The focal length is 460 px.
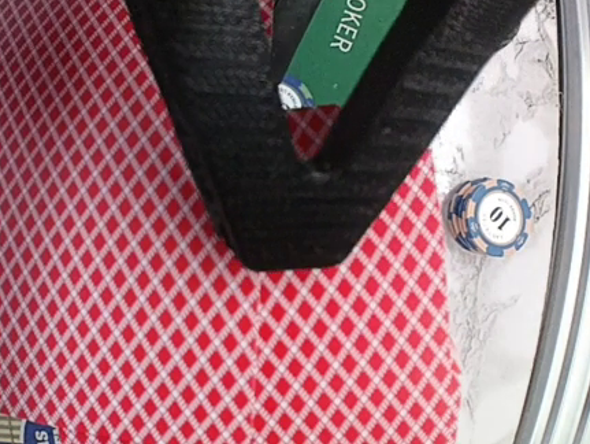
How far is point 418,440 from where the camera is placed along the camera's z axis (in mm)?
60

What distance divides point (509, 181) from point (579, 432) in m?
0.17

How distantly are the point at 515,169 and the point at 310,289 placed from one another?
226mm

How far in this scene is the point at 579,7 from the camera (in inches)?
10.51

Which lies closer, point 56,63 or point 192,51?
point 192,51

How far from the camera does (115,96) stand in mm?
66

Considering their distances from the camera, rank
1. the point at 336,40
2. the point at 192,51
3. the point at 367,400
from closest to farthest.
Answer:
the point at 192,51 < the point at 367,400 < the point at 336,40

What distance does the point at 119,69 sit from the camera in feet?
0.22

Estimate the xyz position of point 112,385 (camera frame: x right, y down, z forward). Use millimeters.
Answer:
(-26, 24, 60)

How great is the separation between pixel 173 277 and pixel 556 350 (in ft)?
0.86

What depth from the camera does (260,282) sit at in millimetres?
63

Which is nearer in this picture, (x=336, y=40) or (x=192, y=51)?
(x=192, y=51)

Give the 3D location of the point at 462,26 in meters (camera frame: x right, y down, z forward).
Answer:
(0.018, -0.021, 0.044)

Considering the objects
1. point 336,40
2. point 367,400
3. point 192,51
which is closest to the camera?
point 192,51

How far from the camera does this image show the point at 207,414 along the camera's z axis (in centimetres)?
6.0

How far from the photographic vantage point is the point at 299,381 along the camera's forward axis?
6.1cm

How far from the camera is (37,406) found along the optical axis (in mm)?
59

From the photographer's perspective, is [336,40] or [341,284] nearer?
[341,284]

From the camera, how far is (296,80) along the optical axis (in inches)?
9.10

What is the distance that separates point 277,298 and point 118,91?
4.0 centimetres

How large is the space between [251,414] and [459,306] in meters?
0.20

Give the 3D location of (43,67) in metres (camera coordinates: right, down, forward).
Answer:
(-0.042, -0.027, 0.067)

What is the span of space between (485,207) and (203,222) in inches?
7.57
